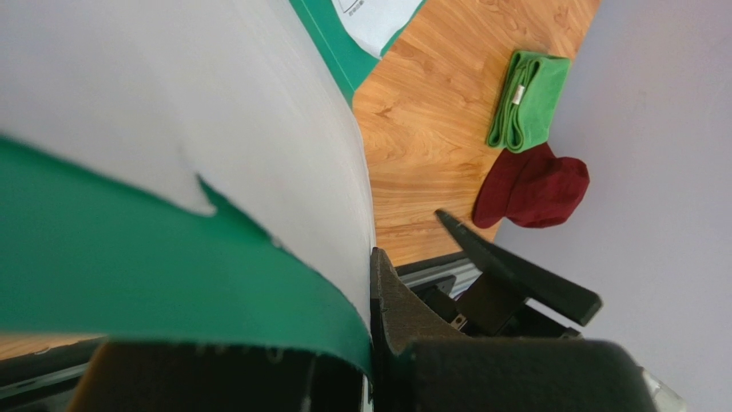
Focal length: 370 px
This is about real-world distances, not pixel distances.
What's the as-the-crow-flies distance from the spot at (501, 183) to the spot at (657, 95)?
The direct distance between the spot at (501, 183) and the spot at (657, 95) works out to 35.1 centimetres.
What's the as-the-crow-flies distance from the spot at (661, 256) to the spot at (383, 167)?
The direct distance between the spot at (661, 256) and the spot at (383, 167) works out to 61.3 centimetres.
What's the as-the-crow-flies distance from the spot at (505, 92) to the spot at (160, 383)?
The direct distance between the spot at (505, 92) and the spot at (160, 383) works out to 58.3 centimetres.
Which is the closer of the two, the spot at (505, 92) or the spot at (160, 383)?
Weighing the spot at (505, 92) against the spot at (160, 383) for camera distance, the nearer is the spot at (160, 383).
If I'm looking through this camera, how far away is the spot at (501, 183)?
In camera coordinates, the spot at (501, 183) has a depth of 64.1 centimetres.
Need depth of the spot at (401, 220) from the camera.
Relative to the camera, the spot at (401, 220) sits at a depth of 49.8 centimetres.
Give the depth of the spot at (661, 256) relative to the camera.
Seen from the camera, the spot at (661, 256) lies at a depth of 69.1 centimetres.
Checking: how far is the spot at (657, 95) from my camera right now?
The camera is separated from the spot at (657, 95) by 68.0 centimetres.
